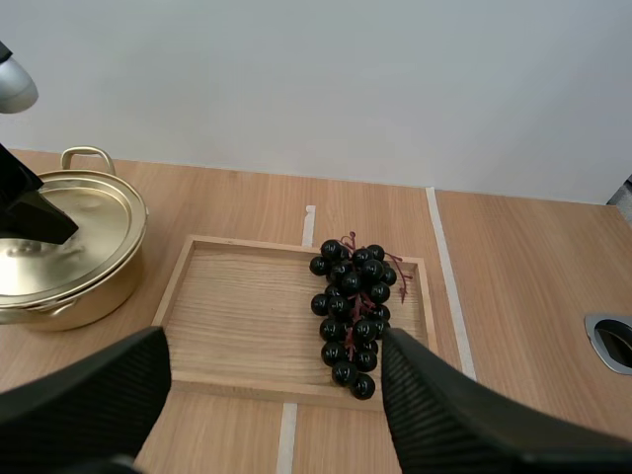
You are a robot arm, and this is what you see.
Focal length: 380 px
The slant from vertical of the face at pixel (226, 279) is 90 deg.
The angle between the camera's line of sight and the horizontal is 47 deg.
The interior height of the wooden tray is 1.5 cm.
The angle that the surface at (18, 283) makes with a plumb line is 84 deg.
